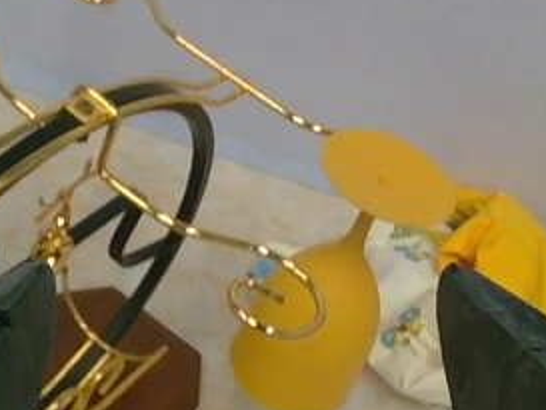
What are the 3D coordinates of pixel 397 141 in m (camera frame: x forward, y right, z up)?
(0.432, 0.068, 0.035)

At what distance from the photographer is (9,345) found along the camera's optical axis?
0.120 m

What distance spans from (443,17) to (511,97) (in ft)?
0.333

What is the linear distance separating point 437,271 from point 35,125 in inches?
16.12

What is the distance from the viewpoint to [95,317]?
58.8 centimetres

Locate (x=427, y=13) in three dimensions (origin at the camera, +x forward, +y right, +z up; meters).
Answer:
(0.671, 0.133, 0.166)

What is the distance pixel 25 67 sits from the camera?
30.84 inches

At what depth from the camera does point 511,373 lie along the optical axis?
0.107m

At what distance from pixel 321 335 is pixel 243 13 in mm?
359

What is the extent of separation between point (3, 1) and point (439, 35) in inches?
16.26

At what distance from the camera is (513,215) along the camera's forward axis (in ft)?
2.204

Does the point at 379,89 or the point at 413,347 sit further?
the point at 379,89

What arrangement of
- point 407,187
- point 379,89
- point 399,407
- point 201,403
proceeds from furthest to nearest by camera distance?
point 379,89, point 399,407, point 201,403, point 407,187

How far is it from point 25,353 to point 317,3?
0.596m

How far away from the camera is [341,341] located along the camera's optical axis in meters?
0.454

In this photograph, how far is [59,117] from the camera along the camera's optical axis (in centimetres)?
32.0

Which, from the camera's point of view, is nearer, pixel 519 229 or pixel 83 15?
pixel 519 229

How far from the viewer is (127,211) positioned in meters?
0.434

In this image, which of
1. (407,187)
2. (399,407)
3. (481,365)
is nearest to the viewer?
(481,365)

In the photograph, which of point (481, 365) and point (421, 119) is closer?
point (481, 365)

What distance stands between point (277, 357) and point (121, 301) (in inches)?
7.35

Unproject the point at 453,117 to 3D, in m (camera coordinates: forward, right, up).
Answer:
(0.733, 0.168, 0.083)

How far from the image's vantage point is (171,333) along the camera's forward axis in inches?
23.60
